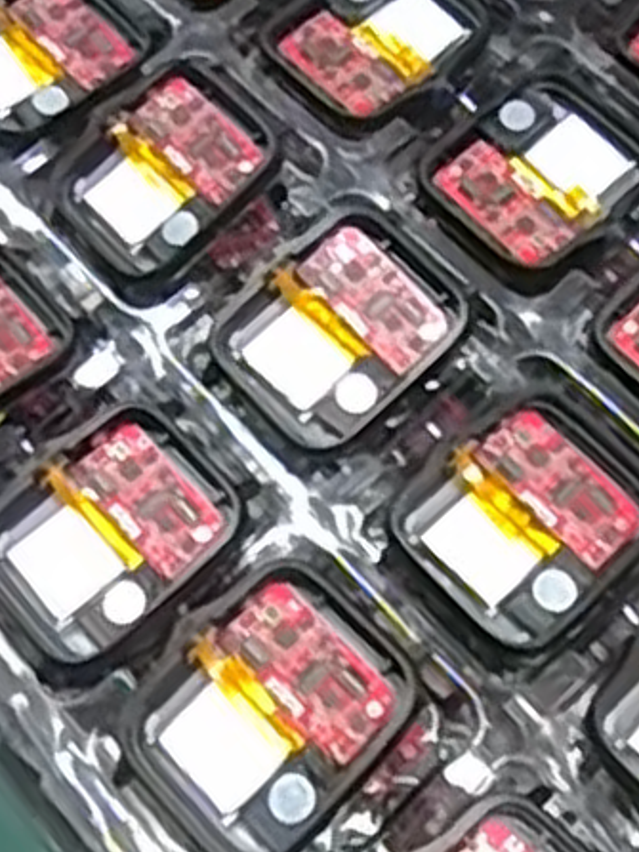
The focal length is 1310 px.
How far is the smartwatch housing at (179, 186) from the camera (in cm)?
27.3
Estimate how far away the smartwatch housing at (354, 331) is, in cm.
25.0
